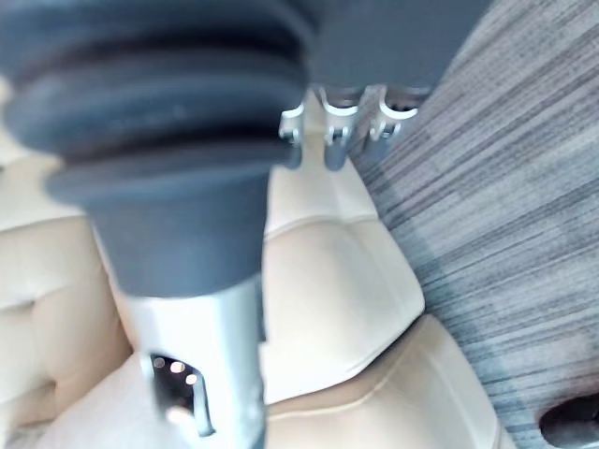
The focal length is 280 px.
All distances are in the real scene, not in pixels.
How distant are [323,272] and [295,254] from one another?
4.1cm

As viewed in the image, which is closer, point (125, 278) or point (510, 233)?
point (125, 278)

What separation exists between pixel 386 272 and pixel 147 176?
426mm

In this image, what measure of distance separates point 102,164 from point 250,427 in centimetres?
8.0

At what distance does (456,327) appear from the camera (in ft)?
1.795

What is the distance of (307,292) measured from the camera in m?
0.336

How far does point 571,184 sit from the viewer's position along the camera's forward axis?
1.382ft

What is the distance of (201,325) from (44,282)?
0.871m

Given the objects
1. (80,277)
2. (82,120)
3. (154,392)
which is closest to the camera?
(82,120)

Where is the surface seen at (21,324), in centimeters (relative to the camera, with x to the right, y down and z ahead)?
(-63.4, 21.0, 65.3)

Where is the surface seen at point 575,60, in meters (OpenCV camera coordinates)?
(0.420, -0.259, 0.401)

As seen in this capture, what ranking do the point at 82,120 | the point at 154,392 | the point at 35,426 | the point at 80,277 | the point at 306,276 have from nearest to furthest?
the point at 82,120
the point at 154,392
the point at 306,276
the point at 35,426
the point at 80,277

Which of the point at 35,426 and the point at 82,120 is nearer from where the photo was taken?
the point at 82,120

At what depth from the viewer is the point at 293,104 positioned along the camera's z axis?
67 millimetres

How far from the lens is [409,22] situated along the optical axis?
0.067 meters

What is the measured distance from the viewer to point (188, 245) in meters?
0.063

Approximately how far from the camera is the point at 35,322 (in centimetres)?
66.2

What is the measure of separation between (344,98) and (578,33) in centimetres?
54.6

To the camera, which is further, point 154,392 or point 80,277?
point 80,277

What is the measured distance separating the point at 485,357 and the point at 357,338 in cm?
35.9

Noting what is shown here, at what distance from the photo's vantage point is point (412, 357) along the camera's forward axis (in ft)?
1.238

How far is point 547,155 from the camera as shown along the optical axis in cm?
43.5

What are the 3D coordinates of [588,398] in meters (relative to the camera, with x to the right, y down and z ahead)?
(0.474, 0.262, 0.430)
